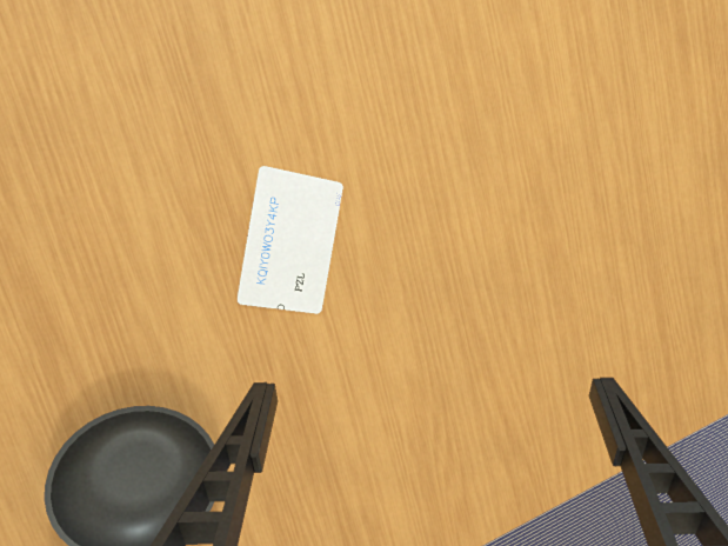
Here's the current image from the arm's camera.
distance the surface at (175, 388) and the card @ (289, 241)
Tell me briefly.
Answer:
About 11 centimeters.
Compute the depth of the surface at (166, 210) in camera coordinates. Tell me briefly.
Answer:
37 centimeters, roughly.
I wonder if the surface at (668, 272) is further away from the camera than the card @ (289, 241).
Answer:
yes
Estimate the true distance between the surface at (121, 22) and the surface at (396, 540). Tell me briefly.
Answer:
It's about 38 centimeters.
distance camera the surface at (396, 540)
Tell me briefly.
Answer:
44 centimeters from the camera.
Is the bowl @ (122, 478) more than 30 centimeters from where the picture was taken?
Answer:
yes
